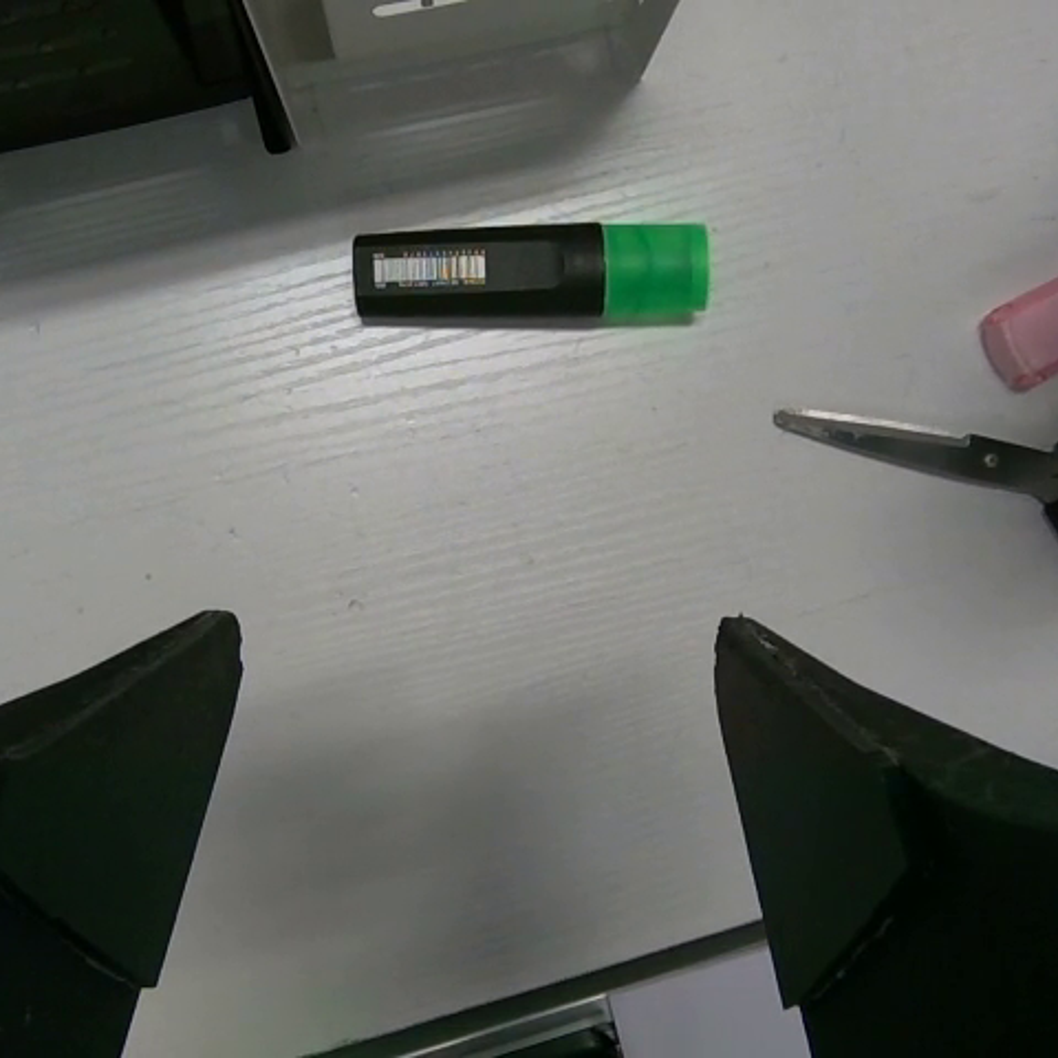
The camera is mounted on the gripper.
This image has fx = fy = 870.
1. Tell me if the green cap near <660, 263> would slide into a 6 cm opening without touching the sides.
yes
